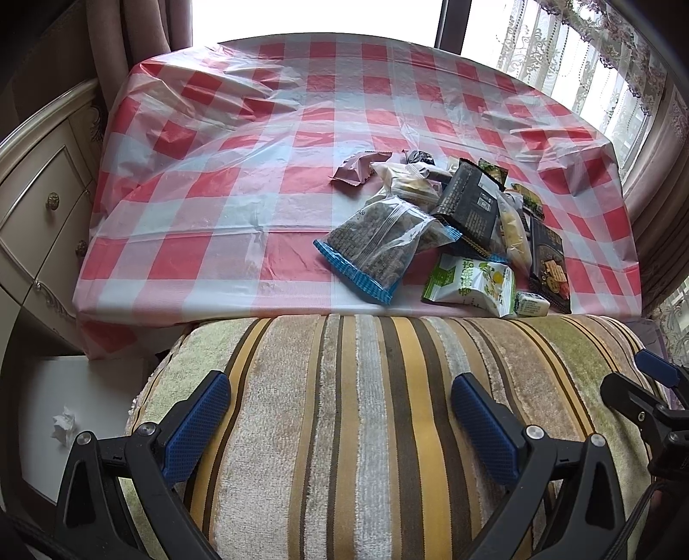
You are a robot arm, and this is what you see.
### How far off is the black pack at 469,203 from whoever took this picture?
22.0 cm

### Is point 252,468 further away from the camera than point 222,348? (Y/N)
N

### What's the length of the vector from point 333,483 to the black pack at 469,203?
24.5 cm

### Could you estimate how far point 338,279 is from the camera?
20.7 cm

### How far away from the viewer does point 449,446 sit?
9.0 cm

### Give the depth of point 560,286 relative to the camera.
20.3 cm

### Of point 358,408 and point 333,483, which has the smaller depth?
Point 333,483

